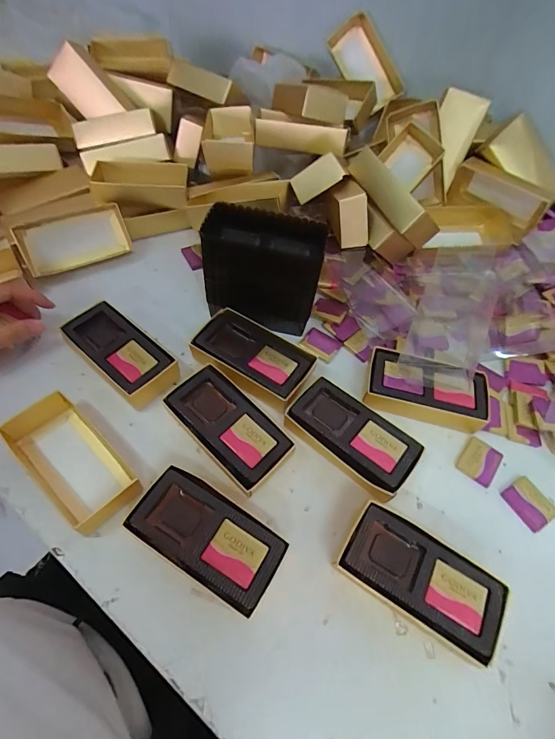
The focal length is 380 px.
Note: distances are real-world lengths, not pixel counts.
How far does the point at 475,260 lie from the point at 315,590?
40.4 centimetres

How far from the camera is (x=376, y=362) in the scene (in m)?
0.379

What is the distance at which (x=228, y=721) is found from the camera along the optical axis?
0.247 metres

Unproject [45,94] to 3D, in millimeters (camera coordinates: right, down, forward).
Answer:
(-342, -405, 556)

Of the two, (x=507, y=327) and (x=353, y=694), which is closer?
(x=353, y=694)

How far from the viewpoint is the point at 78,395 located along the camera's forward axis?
0.368 metres

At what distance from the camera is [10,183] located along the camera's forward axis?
48.8 cm

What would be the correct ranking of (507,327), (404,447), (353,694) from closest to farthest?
(353,694) → (404,447) → (507,327)

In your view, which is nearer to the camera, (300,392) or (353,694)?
(353,694)

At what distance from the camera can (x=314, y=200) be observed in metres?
0.441

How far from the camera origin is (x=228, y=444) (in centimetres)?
32.2

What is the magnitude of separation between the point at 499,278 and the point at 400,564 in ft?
1.196

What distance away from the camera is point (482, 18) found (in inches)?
20.65

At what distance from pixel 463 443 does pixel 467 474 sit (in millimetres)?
31

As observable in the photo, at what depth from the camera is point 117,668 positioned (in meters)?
0.343

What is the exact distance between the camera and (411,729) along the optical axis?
0.826 feet

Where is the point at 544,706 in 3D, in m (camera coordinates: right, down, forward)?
(0.186, 0.235, 0.264)

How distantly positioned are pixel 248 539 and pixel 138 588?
92 mm

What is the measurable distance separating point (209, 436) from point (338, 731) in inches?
8.59

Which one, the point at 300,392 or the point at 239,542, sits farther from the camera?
the point at 300,392

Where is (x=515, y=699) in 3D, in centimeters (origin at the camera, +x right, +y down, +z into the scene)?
(16.7, 23.1, 26.4)

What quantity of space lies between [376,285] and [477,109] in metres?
0.232

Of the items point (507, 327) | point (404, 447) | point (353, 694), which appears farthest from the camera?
point (507, 327)
